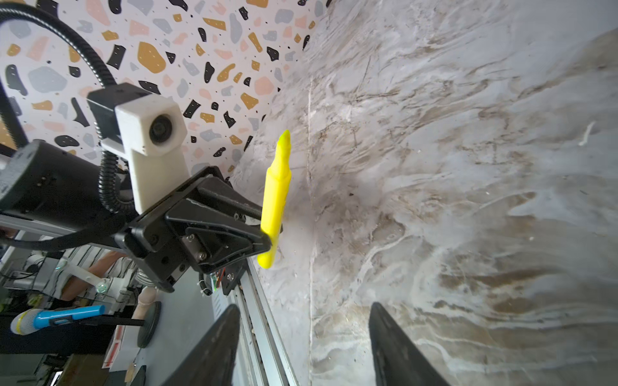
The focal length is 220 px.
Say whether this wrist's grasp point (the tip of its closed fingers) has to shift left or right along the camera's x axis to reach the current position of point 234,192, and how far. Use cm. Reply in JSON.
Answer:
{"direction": "left", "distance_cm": 6.0}

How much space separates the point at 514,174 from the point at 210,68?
0.691m

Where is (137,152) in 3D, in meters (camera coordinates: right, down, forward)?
(-0.113, -0.025, 0.147)

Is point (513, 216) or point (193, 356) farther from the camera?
point (513, 216)

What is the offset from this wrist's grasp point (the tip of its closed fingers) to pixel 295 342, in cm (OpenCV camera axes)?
(-0.9, 11.5, 15.8)

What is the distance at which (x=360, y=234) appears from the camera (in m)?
0.247

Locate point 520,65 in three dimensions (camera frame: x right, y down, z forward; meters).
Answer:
(0.194, -0.106, 0.194)

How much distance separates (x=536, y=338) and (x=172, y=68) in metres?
0.769

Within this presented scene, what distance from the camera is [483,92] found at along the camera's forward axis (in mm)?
208

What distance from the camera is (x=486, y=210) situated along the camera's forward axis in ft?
0.560

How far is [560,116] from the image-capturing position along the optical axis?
161 millimetres

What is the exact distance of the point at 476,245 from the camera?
0.166m

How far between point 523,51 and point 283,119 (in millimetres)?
428

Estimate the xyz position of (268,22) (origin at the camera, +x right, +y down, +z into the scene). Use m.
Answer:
(-0.104, -0.463, 0.633)

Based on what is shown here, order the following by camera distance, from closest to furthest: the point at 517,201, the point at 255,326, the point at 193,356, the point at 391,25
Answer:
1. the point at 193,356
2. the point at 517,201
3. the point at 255,326
4. the point at 391,25

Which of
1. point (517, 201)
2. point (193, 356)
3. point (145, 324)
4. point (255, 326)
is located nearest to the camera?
point (193, 356)

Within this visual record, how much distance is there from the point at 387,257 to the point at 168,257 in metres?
0.197

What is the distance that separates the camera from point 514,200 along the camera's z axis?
16.1cm

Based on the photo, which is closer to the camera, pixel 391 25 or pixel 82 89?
pixel 391 25

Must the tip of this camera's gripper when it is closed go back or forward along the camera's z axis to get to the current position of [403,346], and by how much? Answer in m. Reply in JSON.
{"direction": "back", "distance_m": 0.026}

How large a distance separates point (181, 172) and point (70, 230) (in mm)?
107

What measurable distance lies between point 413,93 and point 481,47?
2.80 inches

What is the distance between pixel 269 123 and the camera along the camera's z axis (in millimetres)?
600

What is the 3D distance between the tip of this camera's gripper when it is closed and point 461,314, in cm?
13.5

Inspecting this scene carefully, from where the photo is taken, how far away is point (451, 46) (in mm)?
257

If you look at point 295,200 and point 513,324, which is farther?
point 295,200

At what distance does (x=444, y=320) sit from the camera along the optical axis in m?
0.163
